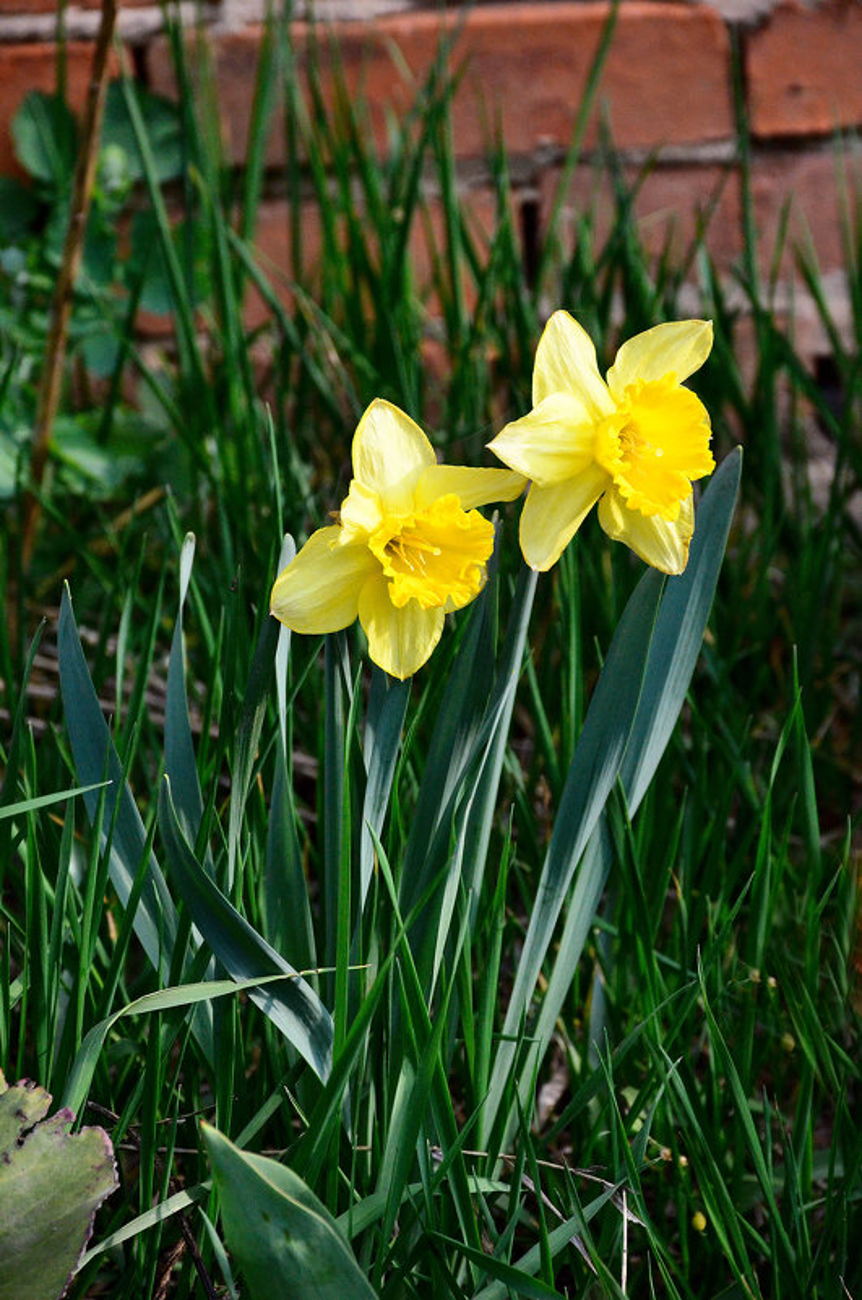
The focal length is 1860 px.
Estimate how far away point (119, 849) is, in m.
0.627
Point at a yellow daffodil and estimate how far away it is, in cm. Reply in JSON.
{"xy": [395, 546], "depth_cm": 56.6}
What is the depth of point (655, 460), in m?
0.566
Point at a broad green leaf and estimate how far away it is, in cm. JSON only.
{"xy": [646, 731], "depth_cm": 63.4}
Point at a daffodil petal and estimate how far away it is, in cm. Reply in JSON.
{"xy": [549, 440], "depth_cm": 55.6}
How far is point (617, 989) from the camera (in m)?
0.722
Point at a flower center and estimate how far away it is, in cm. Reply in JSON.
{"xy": [656, 445], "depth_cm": 56.6}
